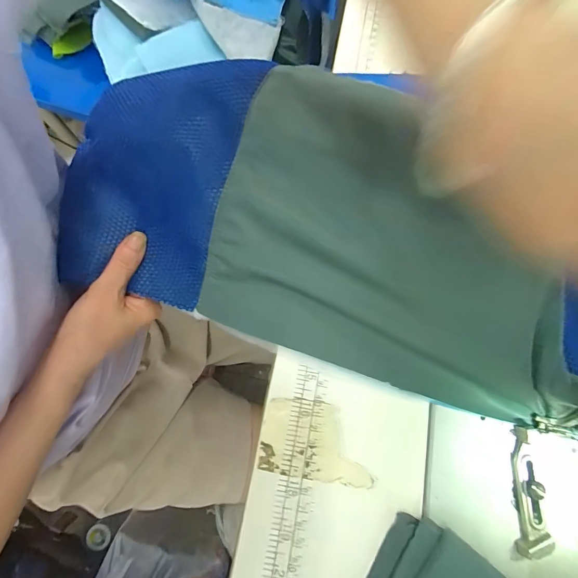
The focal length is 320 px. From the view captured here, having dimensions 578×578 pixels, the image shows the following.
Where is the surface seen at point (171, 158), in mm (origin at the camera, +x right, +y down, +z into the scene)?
(-91, -101, 249)

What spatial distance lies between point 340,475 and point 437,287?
0.146 metres

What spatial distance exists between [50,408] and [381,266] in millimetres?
276

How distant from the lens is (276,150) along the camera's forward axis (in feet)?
0.756

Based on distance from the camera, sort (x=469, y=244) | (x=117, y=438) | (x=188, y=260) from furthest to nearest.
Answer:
(x=117, y=438) > (x=188, y=260) > (x=469, y=244)

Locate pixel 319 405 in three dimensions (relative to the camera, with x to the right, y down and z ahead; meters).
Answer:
(0.022, 0.086, 0.238)

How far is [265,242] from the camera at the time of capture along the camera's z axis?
243 mm

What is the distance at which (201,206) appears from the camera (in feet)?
0.824

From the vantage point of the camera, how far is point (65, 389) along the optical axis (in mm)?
259

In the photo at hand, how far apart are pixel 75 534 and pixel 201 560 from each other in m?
0.293

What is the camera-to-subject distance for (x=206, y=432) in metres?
0.390

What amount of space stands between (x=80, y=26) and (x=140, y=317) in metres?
0.644

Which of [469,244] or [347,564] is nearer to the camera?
[469,244]

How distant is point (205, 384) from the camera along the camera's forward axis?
1.468ft

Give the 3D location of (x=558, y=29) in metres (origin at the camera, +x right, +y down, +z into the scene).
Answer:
(0.075, -0.072, 0.090)

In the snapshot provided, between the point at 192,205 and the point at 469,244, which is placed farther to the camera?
the point at 192,205

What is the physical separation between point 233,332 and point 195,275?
59mm

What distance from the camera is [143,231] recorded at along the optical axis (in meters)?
0.276

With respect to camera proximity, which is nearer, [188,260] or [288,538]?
[288,538]

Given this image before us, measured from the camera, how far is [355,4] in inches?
14.71

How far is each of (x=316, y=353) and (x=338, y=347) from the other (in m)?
0.017

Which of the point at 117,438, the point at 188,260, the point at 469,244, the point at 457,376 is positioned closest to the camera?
the point at 469,244

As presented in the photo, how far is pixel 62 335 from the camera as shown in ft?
0.811
